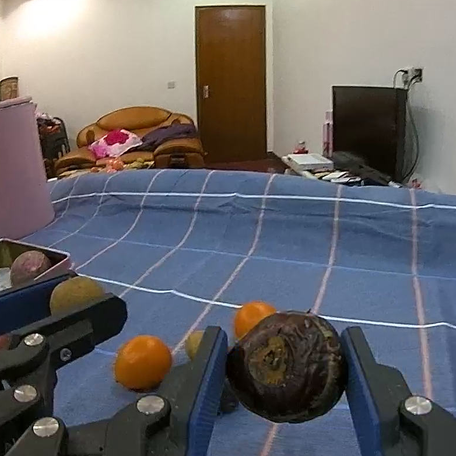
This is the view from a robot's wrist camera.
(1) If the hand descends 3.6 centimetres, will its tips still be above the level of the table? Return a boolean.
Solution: True.
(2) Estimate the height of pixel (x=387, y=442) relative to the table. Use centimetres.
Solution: About 10.7 centimetres.
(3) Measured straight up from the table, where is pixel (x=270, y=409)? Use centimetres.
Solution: About 8.7 centimetres.
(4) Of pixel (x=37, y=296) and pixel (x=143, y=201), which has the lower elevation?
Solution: Pixel (x=143, y=201).
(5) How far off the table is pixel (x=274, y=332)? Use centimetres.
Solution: About 10.2 centimetres.
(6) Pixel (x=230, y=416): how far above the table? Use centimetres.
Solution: About 0.0 centimetres.
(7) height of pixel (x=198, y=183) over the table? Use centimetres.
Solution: About 5.3 centimetres.
